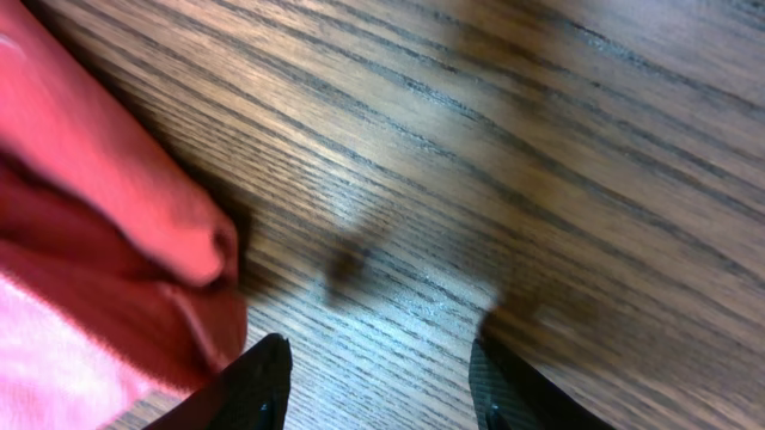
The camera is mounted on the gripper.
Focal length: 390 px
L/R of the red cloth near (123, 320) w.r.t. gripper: left
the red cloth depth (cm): 9.6
